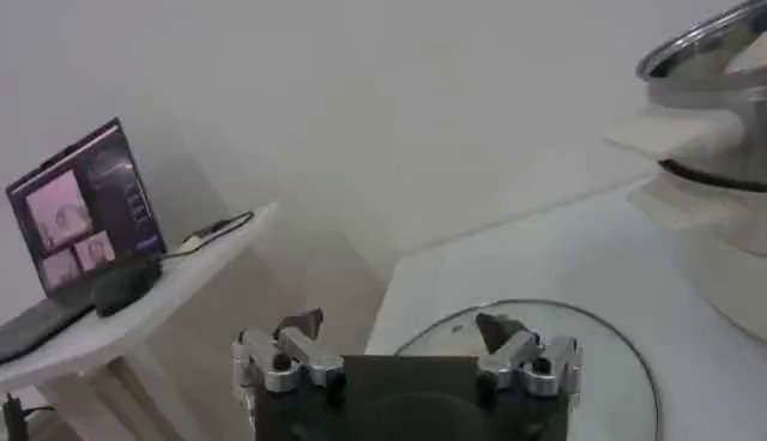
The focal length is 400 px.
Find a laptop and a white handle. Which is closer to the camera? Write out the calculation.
Laptop: pixel (78, 199), depth ≈ 73.6 cm
White handle: pixel (686, 207), depth ≈ 27.7 cm
Comparison: 27.7 < 73.6
Closer: white handle
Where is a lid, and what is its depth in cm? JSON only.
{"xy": [616, 414], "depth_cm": 31.2}
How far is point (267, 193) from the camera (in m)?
0.805
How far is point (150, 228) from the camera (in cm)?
68.9
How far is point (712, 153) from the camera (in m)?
0.239
